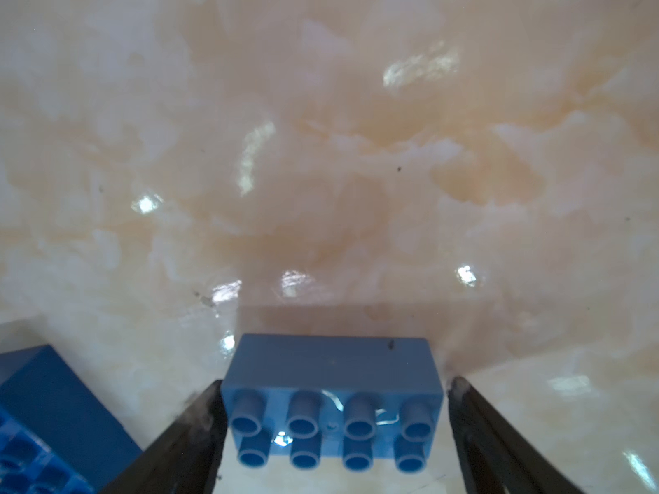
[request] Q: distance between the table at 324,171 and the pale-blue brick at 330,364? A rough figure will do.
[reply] 2 in.
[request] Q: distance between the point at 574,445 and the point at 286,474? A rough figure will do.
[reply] 5 in.
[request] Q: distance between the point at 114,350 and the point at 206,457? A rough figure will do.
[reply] 2 in.
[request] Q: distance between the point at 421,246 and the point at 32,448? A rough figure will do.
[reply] 5 in.
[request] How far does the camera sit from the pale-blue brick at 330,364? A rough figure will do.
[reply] 3 in.
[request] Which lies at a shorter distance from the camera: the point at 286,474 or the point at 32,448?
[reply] The point at 32,448.
